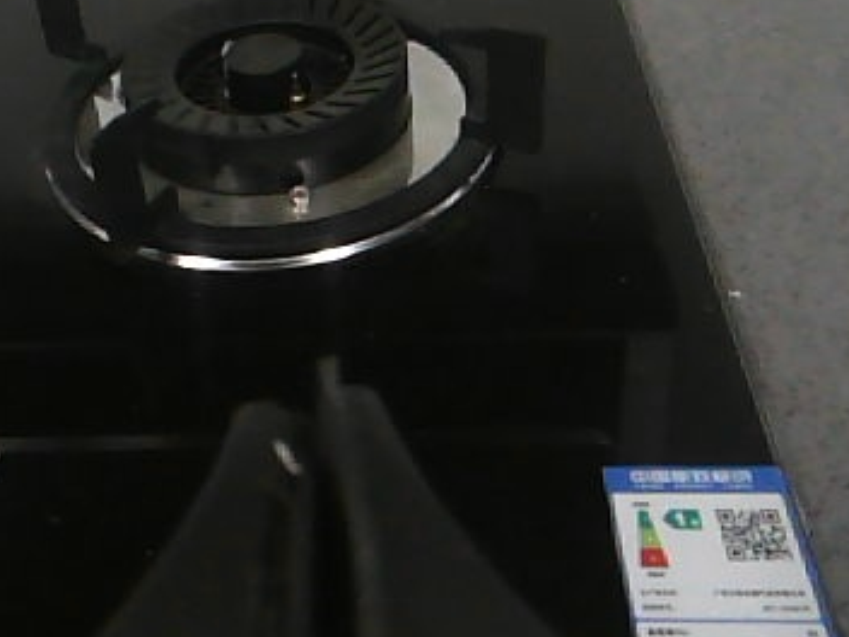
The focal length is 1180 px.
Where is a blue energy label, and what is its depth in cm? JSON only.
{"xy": [724, 587], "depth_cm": 28.8}
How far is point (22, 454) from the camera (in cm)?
34.1
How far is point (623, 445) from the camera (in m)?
0.325
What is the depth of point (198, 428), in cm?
34.3
